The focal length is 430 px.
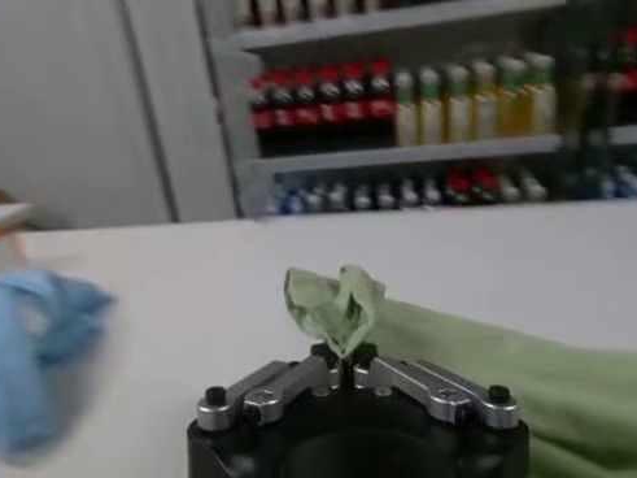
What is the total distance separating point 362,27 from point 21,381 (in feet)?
3.693

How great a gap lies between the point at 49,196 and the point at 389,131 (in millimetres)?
1912

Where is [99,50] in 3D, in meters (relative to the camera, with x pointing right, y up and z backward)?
(-0.976, 0.839, -1.898)

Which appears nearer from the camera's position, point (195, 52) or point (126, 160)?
point (195, 52)

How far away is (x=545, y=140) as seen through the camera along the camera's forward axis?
45.60 inches

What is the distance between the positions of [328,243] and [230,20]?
3.256 ft

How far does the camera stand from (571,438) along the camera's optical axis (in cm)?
23.9

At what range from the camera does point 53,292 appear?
379mm

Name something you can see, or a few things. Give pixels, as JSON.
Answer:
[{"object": "fabric", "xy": [343, 312]}]

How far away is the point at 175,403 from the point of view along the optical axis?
12.22 inches

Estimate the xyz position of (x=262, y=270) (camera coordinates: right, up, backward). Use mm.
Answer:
(-64, -36, -486)

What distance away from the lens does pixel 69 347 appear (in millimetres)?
378

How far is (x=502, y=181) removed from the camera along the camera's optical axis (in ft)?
4.402

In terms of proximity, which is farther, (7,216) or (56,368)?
(7,216)

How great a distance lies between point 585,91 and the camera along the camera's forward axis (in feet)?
3.404

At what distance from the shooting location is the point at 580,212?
0.518m

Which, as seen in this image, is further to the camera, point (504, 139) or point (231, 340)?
point (504, 139)

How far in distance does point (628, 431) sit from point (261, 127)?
47.48 inches
